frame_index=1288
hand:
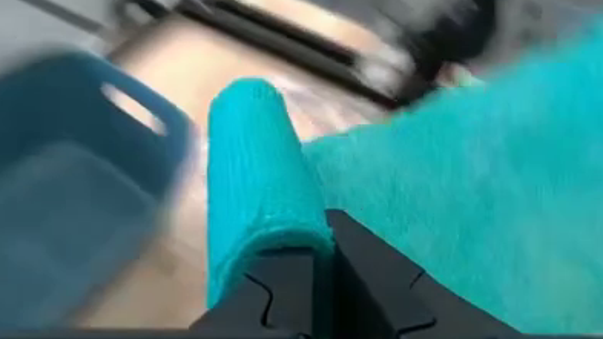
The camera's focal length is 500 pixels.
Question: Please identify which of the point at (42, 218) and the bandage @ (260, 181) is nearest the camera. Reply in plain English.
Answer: Weighing the point at (42, 218) against the bandage @ (260, 181) for camera distance, the nearer is the bandage @ (260, 181).

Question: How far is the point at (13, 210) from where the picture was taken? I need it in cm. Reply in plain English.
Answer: The point at (13, 210) has a depth from the camera of 44.9 cm.

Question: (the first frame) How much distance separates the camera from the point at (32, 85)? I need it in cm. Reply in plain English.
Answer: The depth of the point at (32, 85) is 44.0 cm.

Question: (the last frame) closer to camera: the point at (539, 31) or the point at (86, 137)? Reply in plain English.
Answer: The nearer to the camera, of the point at (539, 31) and the point at (86, 137), is the point at (86, 137).

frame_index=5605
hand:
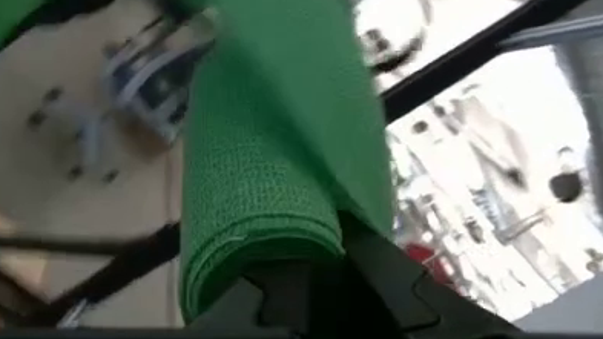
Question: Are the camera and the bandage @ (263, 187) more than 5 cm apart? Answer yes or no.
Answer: Yes

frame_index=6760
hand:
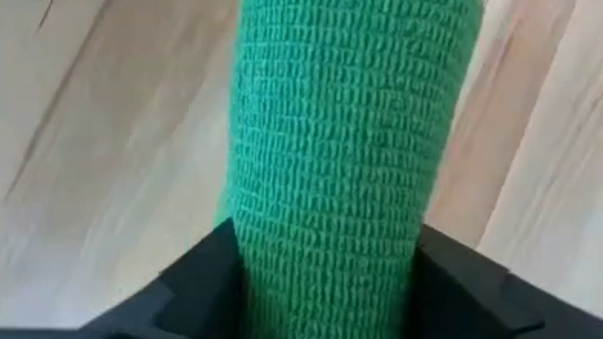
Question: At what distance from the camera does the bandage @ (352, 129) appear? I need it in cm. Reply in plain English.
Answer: The bandage @ (352, 129) has a depth from the camera of 7.9 cm.

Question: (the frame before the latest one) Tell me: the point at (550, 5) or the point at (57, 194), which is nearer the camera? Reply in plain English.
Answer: Comparing the point at (550, 5) with the point at (57, 194), the nearer to the camera is the point at (550, 5).

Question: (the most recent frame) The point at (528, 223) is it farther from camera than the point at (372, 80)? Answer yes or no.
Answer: Yes

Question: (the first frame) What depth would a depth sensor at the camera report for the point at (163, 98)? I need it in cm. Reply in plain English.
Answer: The image puts the point at (163, 98) at a depth of 42.6 cm.

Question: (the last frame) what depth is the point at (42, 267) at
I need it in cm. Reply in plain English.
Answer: The distance between the lens and the point at (42, 267) is 17.9 cm.

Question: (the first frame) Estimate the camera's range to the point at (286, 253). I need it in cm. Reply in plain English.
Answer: Measured from the camera, the point at (286, 253) is 8.3 cm away.

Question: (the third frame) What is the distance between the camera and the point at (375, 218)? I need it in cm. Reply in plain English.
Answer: The estimated depth of the point at (375, 218) from the camera is 8.1 cm.

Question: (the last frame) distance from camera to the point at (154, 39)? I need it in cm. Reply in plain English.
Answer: Looking through the camera, the point at (154, 39) is about 19.0 cm away.

